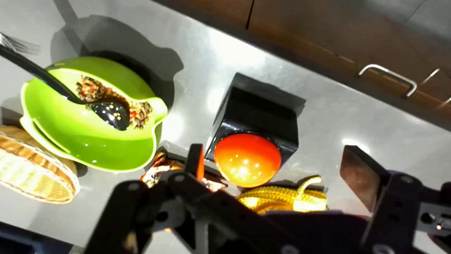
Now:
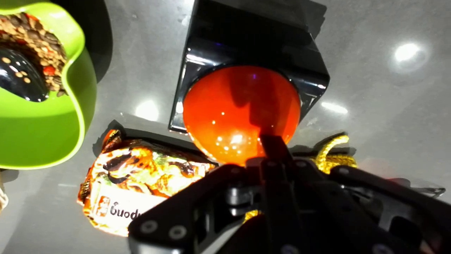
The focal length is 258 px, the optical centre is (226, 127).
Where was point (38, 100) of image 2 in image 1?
[123, 129]
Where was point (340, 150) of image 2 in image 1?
[317, 187]
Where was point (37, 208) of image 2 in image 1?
[91, 200]
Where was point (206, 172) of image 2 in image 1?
[218, 189]
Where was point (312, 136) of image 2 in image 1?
[296, 174]
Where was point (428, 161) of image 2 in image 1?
hidden
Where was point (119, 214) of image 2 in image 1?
hidden
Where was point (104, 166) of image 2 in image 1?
[152, 176]
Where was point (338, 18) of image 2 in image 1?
[308, 107]
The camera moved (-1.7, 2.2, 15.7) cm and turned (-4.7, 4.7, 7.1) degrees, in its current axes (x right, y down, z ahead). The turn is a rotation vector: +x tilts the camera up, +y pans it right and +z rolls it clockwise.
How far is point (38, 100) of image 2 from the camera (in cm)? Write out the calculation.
Match in image 1: (123, 129)
Lens distortion: small
Without the rotation = (123, 129) rotated by (4.7, -4.7, -7.1) degrees = (97, 122)
Shift in x = 97 − 38 = 59 px
Pixels from centre = 97 − 226 = -129 px
Depth = (focal length × move right − pixels from centre × move ahead) ÷ shift = (258 × (-1.7) − (-129) × 15.7) ÷ 59 = (-438.6 − (-2025.3)) ÷ 59 = 1586.7 ÷ 59 = 26.9 cm
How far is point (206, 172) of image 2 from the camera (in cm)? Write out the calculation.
Match in image 1: (218, 189)
Lens distortion: small
Without the rotation = (218, 189) rotated by (4.7, -4.7, -7.1) degrees = (203, 169)
Shift in x = 203 − 206 = -3 px, too small to triangulate
Estimated depth ≈ 34.9 cm
